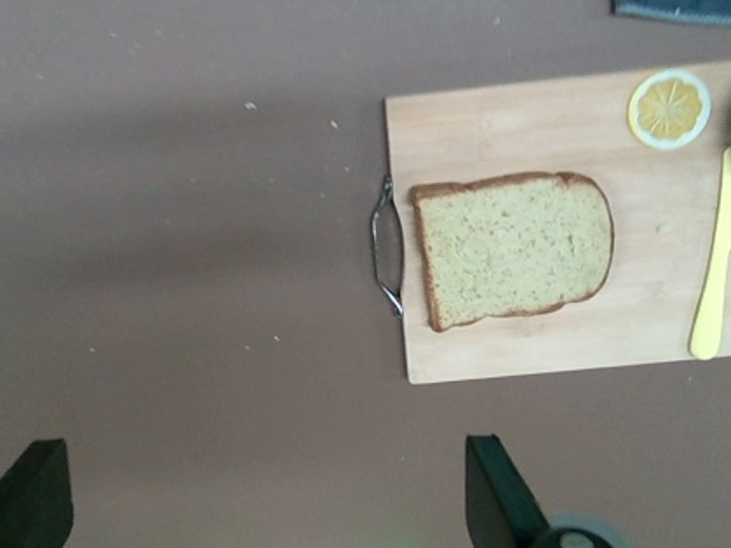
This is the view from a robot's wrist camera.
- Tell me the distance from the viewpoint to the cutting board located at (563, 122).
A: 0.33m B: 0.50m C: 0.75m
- B
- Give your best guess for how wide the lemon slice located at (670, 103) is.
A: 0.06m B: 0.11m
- A
